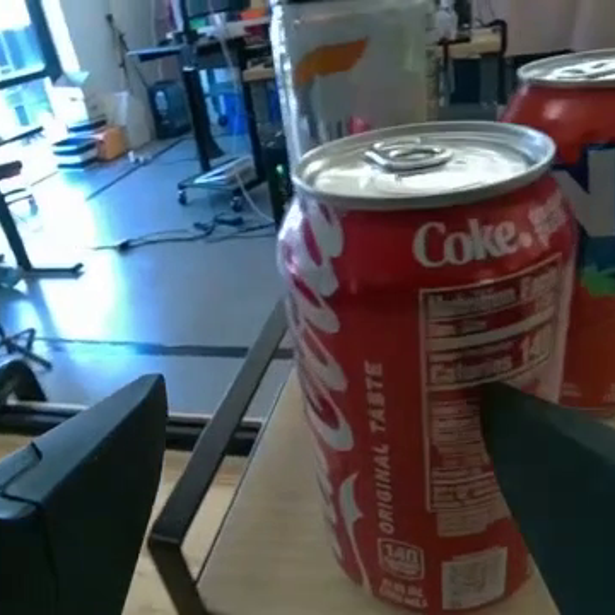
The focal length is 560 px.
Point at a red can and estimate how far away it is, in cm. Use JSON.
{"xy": [429, 233], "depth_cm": 10.4}
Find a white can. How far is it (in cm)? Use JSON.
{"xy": [352, 50], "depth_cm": 17.6}
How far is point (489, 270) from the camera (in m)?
0.104
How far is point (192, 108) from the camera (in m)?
3.745
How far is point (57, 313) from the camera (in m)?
2.727
